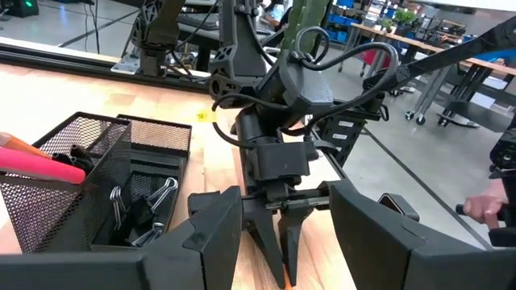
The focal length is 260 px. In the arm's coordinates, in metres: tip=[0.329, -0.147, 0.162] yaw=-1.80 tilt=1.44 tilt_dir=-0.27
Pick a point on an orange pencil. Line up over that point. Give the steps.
Orange pencil: pixel (10, 142)
Spot straight below the gripper: below the picture
Gap right in the picture: about -0.135 m
Gap up in the picture: about 0.028 m
Picture right, in the arm's axes = (cos(yaw), sin(yaw)) = (cos(-1.80), sin(-1.80)) = (-0.227, -0.974)
Picture up, in the arm's axes = (-sin(yaw), cos(yaw)) = (0.974, -0.227)
Move = gap right * picture right + gap up * picture up = -0.135 * (-0.227, -0.974) + 0.028 * (0.974, -0.227) = (0.058, 0.125) m
Target = tip + move = (0.329, -0.147) + (0.058, 0.125) = (0.387, -0.022) m
Length of the move = sqrt(0.058^2 + 0.125^2) = 0.138 m
Lined up already (within 0.02 m)? 0.138 >= 0.02, so no
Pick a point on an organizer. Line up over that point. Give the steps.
Organizer: pixel (58, 210)
Spot straight below the gripper: below the picture
Gap right in the picture: about -0.133 m
Gap up in the picture: about 0.051 m
Picture right, in the arm's axes = (cos(yaw), sin(yaw)) = (cos(-1.80), sin(-1.80)) = (-0.227, -0.974)
Picture up, in the arm's axes = (-sin(yaw), cos(yaw)) = (0.974, -0.227)
Move = gap right * picture right + gap up * picture up = -0.133 * (-0.227, -0.974) + 0.051 * (0.974, -0.227) = (0.080, 0.118) m
Target = tip + move = (0.329, -0.147) + (0.080, 0.118) = (0.409, -0.029) m
Length of the move = sqrt(0.080^2 + 0.118^2) = 0.143 m
Lined up already (within 0.02 m)? 0.143 >= 0.02, so no
